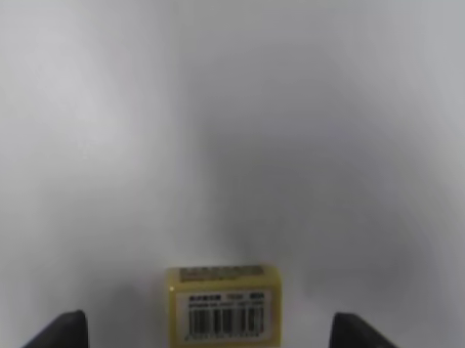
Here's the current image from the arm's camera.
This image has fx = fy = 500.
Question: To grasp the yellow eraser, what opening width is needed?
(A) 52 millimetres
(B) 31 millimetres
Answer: (B) 31 millimetres

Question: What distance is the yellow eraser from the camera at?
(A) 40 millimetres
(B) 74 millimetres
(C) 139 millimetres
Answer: (C) 139 millimetres

